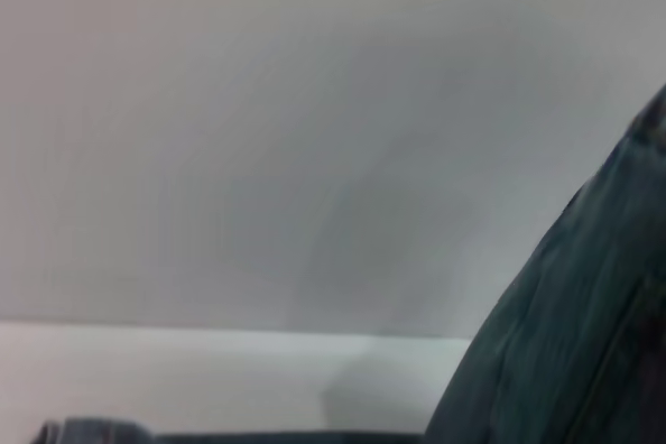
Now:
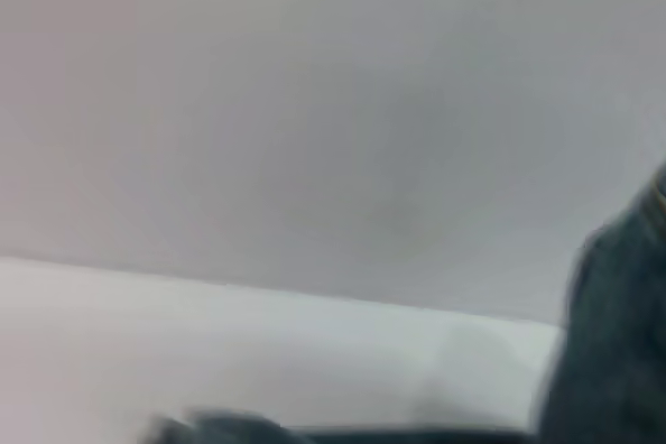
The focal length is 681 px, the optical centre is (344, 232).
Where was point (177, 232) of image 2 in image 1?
[156, 295]
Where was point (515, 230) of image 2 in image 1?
[507, 269]
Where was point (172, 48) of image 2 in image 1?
[143, 116]
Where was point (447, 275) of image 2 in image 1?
[439, 316]
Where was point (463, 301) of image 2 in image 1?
[455, 339]
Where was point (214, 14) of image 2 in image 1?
[188, 79]
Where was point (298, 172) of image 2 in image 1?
[283, 228]
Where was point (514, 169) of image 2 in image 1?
[506, 212]
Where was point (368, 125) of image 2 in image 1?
[354, 178]
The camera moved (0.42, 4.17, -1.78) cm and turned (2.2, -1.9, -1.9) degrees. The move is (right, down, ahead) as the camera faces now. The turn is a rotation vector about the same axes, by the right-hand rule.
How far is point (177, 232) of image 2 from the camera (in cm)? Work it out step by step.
In image 1: (156, 295)
Lens distortion: small
With the camera's turn undone = (156, 295) rotated by (-2.2, 1.9, 1.9) degrees = (177, 315)
Shift in y = 315 - 232 = 83 px
Pixels from centre = 315 - 232 = 83 px
Depth = (focal length * move down - pixels from centre * move ahead) / shift = (681 * 4.17 - 83 * (-1.78)) / 83 = (2839.77 - (-147.74)) / 83 = 2987.51 / 83 = 36.0 cm
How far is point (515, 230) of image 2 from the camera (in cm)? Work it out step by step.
In image 1: (507, 269)
Lens distortion: small
With the camera's turn undone = (507, 269) rotated by (-2.2, 1.9, 1.9) degrees = (530, 302)
Shift in y = 302 - 230 = 72 px
Pixels from centre = 302 - 232 = 70 px
Depth = (focal length * move down - pixels from centre * move ahead) / shift = (681 * 4.17 - 70 * (-1.78)) / 72 = (2839.77 - (-124.6)) / 72 = 2964.37 / 72 = 41.2 cm
